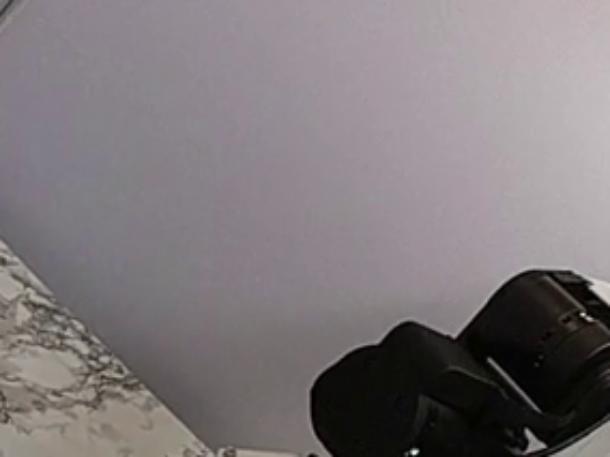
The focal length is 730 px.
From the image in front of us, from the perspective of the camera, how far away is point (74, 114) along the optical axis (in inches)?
31.53

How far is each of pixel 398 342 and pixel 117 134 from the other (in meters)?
0.557

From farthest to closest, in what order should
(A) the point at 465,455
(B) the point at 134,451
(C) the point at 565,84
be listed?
(C) the point at 565,84, (B) the point at 134,451, (A) the point at 465,455

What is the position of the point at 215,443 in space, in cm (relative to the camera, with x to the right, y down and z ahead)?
(-9.8, 23.5, 76.8)

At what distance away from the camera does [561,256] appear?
28.96 inches

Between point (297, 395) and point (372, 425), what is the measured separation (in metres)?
0.456

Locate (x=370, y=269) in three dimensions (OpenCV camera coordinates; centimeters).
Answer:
(6.8, 4.2, 75.8)

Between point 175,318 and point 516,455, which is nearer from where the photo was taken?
point 516,455

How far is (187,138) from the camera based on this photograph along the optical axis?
785mm

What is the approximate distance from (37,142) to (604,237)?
0.641 metres

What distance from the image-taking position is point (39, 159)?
0.803m

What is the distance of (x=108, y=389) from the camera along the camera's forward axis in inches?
26.10

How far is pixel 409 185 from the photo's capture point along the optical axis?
0.756m

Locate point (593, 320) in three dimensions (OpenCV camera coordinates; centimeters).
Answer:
(15.3, 4.5, 36.2)

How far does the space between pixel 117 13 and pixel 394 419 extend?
2.120 feet

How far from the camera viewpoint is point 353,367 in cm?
33.1

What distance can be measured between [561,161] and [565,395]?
45.0 centimetres

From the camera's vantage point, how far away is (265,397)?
0.764 meters

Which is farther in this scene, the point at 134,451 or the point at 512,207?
the point at 512,207

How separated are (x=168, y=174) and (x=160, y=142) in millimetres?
38

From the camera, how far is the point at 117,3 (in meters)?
0.801

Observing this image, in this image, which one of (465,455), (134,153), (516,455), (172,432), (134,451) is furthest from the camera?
(134,153)

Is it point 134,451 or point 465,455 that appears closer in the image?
point 465,455
